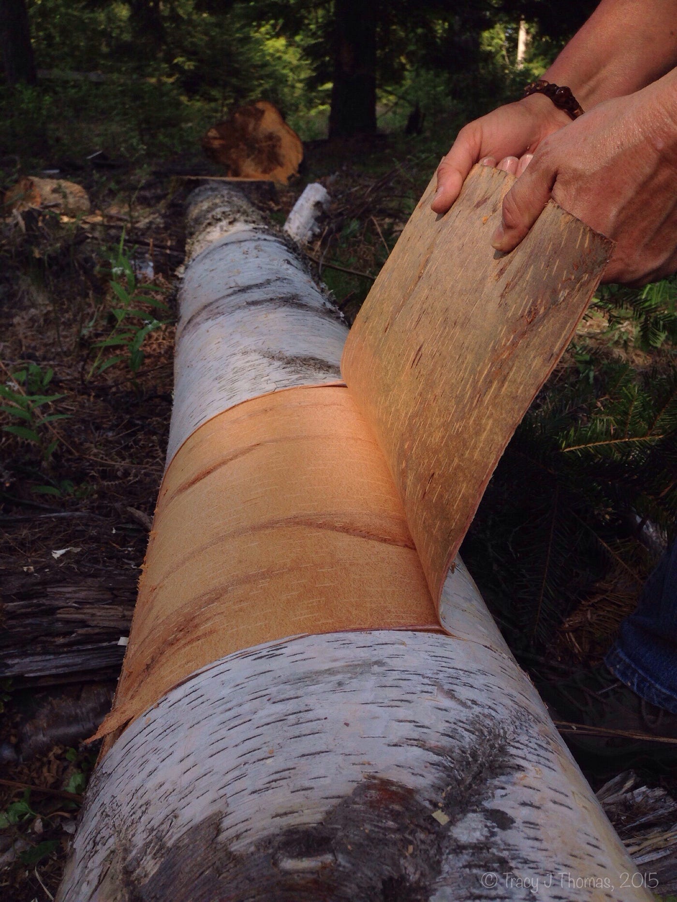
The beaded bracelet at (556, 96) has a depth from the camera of 94 cm.
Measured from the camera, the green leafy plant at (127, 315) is 172 cm away.
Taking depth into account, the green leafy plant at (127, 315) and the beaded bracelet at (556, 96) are 102 cm apart.
